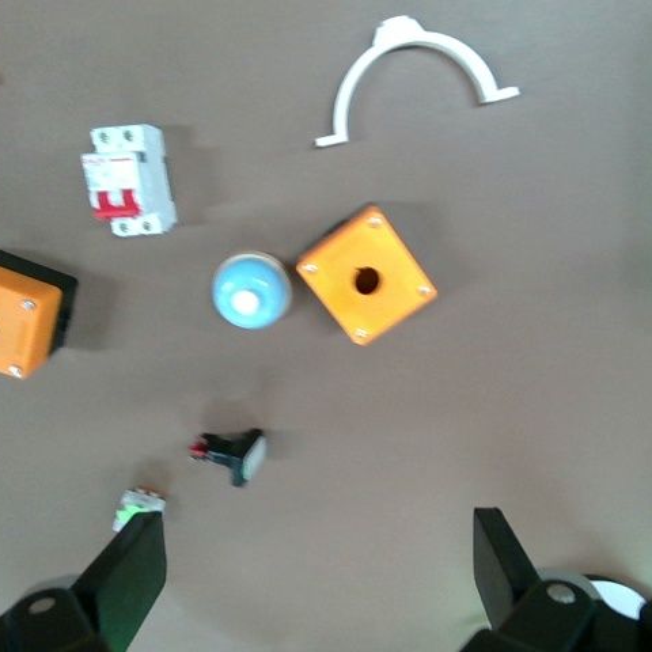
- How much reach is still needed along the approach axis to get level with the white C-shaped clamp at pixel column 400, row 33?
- 23.9 cm
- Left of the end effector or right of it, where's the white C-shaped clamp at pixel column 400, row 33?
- Right
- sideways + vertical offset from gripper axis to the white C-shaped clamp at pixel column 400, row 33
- Right: 4.6 cm, up: 24.5 cm
